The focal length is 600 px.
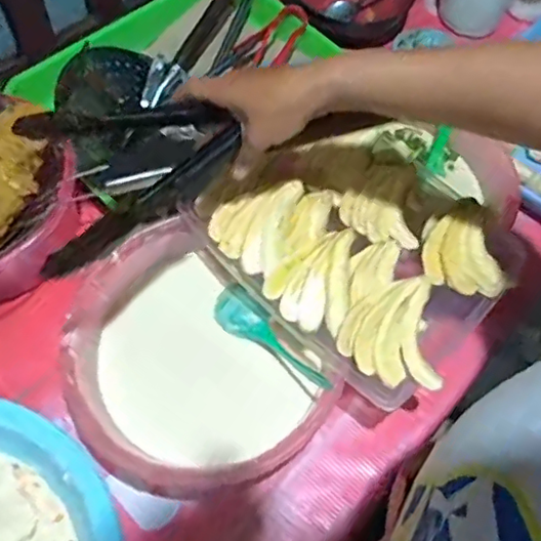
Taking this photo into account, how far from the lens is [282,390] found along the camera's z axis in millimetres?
585

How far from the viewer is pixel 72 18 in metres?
1.26

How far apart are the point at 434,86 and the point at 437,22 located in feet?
1.76

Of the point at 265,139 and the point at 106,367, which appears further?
the point at 106,367

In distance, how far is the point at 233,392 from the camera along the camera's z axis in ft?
1.89

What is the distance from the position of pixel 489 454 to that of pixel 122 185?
1.256 feet

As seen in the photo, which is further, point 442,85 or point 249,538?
point 249,538

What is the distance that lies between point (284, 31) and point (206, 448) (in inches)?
21.34

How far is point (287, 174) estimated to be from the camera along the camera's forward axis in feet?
1.91

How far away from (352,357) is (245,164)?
181 millimetres

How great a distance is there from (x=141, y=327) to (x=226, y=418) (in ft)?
0.38

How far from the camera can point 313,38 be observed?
29.89 inches

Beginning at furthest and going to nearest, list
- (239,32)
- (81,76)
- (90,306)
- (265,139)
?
(239,32)
(81,76)
(90,306)
(265,139)

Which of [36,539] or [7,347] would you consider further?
[7,347]

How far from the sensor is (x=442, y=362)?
1.875 feet

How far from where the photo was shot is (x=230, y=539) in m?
0.53

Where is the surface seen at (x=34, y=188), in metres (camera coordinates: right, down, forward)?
(-0.212, -0.077, 0.556)

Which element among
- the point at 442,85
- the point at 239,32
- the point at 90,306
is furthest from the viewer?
the point at 239,32

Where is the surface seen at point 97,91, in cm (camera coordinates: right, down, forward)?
(-19.6, -20.6, 68.3)

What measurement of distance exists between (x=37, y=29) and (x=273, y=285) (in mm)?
935

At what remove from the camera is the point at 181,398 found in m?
0.56

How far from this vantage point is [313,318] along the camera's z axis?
1.693 ft

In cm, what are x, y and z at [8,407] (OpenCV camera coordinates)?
(-19.1, 9.8, 47.4)
